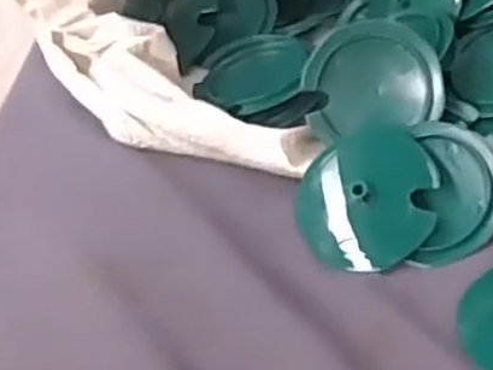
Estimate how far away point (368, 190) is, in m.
0.408
